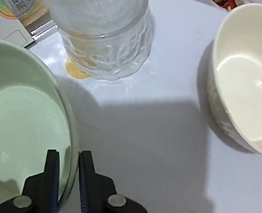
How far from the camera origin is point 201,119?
188 millimetres

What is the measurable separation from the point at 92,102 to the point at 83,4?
0.332 ft

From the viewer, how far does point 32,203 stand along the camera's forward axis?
7.1 cm

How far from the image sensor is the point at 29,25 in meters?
0.186

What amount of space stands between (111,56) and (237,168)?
142mm

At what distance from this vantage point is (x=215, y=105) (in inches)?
6.15

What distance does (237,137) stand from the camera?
147mm

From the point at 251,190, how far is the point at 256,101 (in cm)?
7.8

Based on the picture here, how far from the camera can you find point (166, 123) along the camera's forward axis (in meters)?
0.188

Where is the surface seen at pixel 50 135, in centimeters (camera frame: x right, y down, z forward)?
(-5.3, 2.0, 14.3)

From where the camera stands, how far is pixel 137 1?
121 millimetres

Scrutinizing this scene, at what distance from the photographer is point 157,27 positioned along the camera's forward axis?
0.206 m

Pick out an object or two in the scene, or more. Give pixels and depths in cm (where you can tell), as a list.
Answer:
- frosted glass tumbler (95, 8)
- white table (151, 133): 18.6 cm
- pale green bowl (3, 111): 14.6 cm

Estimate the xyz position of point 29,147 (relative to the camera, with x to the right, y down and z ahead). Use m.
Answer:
(-0.069, 0.029, 0.144)

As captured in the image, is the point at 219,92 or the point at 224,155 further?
the point at 224,155

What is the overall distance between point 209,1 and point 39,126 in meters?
0.689

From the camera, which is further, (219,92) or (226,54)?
(226,54)
